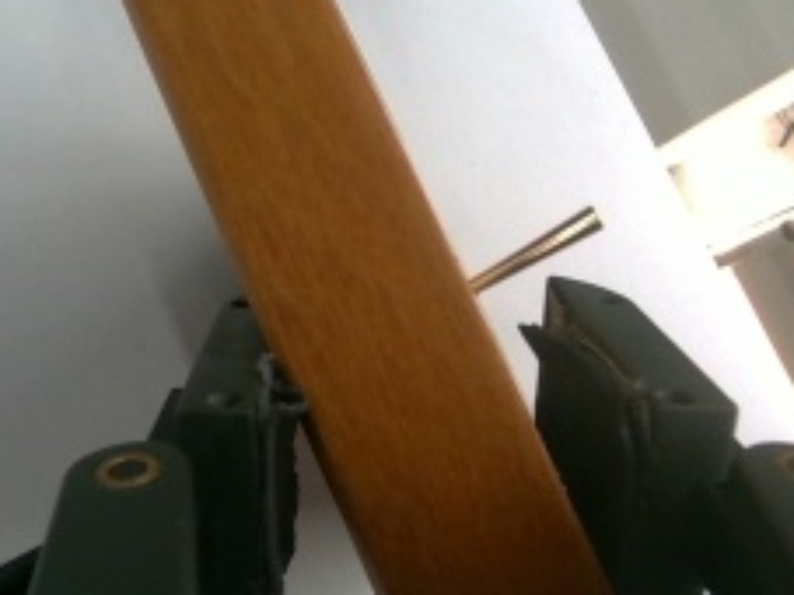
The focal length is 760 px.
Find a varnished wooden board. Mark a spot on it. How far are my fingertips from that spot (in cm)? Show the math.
Where the fingertips would meet: at (415, 344), depth ≈ 11.2 cm
Varnished wooden board: at (484, 572), depth ≈ 7.7 cm
Forward = object depth − fingertip depth = 7.7 − 11.2 = -3.5 cm
Right of the fingertips ≈ 0.4 cm
Down from the fingertips ≈ 2.1 cm
Total distance = √(forward² + right² + down²) = √((-3.5)² + 0.4² + 2.1²) = 4.1 cm
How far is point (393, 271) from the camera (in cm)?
8.4
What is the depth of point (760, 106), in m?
1.619
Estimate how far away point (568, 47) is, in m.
0.430
